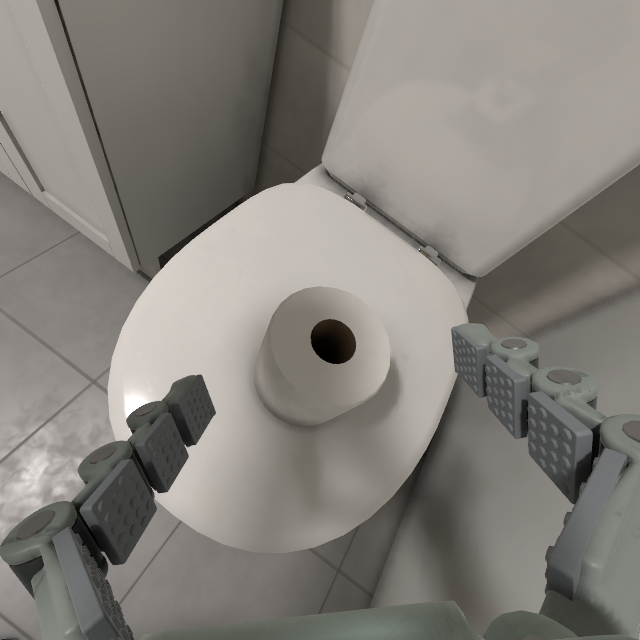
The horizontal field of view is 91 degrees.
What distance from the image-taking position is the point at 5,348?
0.655m

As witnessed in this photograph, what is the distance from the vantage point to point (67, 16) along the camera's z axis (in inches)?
13.01

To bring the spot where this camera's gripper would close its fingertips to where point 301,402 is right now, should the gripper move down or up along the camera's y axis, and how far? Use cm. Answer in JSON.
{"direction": "down", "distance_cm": 3.9}

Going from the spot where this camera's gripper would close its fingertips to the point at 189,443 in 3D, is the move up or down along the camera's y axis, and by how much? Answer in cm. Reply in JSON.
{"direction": "down", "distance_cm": 2.8}

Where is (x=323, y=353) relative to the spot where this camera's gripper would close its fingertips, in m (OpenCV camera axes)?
(0.000, 0.010, 0.175)

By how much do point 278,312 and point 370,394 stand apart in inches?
3.84

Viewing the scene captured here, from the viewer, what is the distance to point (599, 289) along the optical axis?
2.037 ft

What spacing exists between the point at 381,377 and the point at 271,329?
0.097 metres

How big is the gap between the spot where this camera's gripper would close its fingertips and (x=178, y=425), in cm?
6.7

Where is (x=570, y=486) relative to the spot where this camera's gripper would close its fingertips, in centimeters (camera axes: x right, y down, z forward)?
(5.8, 1.6, -7.1)

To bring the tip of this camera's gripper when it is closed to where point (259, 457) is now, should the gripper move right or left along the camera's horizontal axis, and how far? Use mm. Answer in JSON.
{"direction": "left", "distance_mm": 59}

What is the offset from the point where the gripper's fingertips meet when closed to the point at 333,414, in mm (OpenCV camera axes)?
(8, 54, 112)

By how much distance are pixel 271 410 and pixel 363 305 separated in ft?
0.438

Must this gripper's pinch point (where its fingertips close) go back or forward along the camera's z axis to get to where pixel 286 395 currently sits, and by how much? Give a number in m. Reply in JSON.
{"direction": "forward", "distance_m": 0.098}

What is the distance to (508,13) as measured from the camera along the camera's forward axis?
0.317 meters

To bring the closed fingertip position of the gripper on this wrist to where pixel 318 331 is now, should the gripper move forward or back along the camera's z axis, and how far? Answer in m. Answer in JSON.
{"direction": "forward", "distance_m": 0.136}

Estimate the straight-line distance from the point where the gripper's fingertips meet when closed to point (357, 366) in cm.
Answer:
10.9

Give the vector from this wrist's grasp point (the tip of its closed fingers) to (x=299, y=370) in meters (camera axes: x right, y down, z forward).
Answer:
(-0.019, 0.014, 0.089)

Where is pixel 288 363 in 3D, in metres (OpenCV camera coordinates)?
(-0.024, 0.033, 0.236)

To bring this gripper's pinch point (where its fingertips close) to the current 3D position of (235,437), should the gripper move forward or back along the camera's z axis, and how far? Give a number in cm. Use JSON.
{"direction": "forward", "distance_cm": 14.5}
